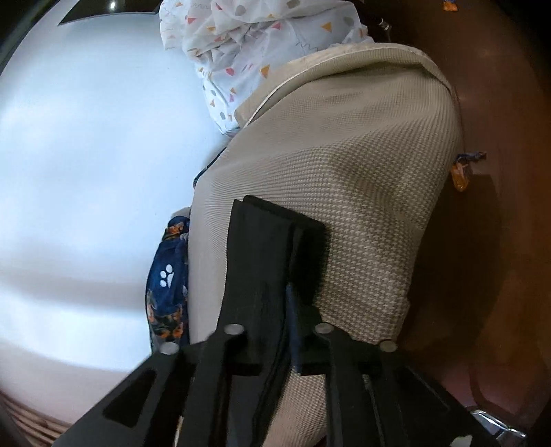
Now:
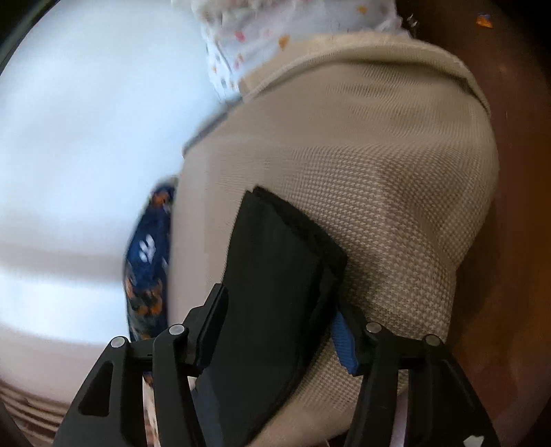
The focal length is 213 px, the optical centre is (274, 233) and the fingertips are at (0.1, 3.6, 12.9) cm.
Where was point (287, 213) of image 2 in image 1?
[268, 208]
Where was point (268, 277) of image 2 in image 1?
[260, 270]
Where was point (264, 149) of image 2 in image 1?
[253, 165]
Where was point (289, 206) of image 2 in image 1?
[269, 203]
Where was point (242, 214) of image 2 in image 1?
[233, 219]
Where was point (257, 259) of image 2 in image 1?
[251, 257]
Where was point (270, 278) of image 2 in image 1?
[261, 270]
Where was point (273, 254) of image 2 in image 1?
[261, 249]
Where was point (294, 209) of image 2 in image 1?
[273, 205]
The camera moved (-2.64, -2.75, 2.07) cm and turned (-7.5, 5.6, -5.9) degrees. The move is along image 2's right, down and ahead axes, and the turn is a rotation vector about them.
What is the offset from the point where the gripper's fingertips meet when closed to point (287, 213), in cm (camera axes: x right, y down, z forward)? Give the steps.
Same point in image 1: (268, 208)
Lens distortion: small
With the camera's turn undone = (268, 208) rotated by (7.5, -5.6, 5.9) degrees = (251, 177)
Parallax in x = 251 - 287 = -36 px
Pixels from centre = 251 - 274 = -23 px
Depth = (focal length * move right - pixels from centre * move ahead) / parallax = (213 * (-2.64) - (-23) * 2.07) / (-36) = (-562.32 - (-47.61)) / (-36) = -514.71 / (-36) = 14.3 cm
Right of the camera = (x - centre x) * depth / focal length = (287 - 274) * 14.3 / 213 = 0.9 cm
Down from the camera = (y - centre y) * depth / focal length = (213 - 233) * 14.3 / 213 = -1.3 cm
From the fingertips = (right, down, depth) - fingertips = (0.9, -1.3, 14.3) - (0.1, 3.6, 12.9) = (0.8, -4.9, 1.4) cm
Between the fingers? no
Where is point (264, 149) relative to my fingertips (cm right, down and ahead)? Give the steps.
Same point in image 1: (253, 165)
Lens distortion: small
With the camera's turn undone = (253, 165) rotated by (7.5, -5.6, 5.9) degrees = (239, 129)
Parallax in x = 239 - 264 = -25 px
Pixels from centre = 239 - 274 = -35 px
Depth = (focal length * move right - pixels from centre * move ahead) / parallax = (213 * (-2.64) - (-35) * 2.07) / (-25) = (-562.32 - (-72.45)) / (-25) = -489.87 / (-25) = 19.6 cm
Right of the camera ~ -0.9 cm
Down from the camera ~ -8.2 cm
From the fingertips = (right, down, depth) - fingertips = (-0.9, -8.2, 19.6) - (0.1, 3.6, 12.9) = (-1.0, -11.8, 6.7) cm
Between the fingers? no
